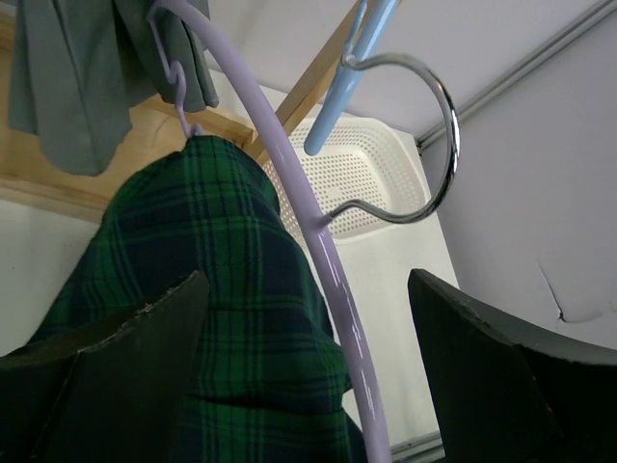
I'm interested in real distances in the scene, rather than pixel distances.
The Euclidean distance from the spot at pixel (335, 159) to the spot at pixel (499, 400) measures 747 millimetres.
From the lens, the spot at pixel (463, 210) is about 955 millimetres away.
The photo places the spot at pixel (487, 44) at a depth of 779 millimetres.
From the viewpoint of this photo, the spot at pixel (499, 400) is 79 millimetres away.
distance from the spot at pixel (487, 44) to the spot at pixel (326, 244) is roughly 823 millimetres
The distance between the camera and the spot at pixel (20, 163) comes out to 465 millimetres.
